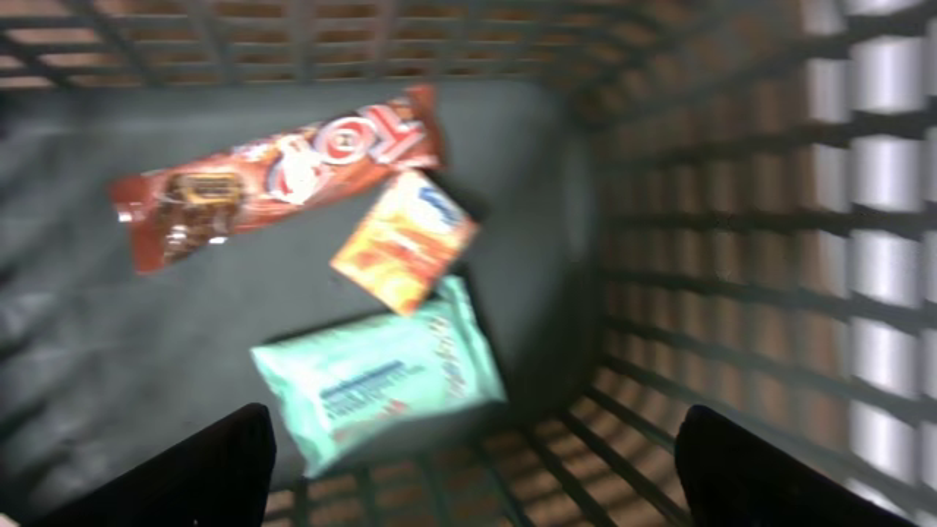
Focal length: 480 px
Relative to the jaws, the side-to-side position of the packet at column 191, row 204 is 5.8 in to the left.
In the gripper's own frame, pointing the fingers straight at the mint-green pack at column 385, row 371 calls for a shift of 2.0 in to the left and 4.3 in down.
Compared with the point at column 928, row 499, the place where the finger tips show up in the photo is higher.
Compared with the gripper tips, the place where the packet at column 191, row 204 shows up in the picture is higher.
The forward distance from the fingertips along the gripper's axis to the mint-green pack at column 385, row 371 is 6.1 in.
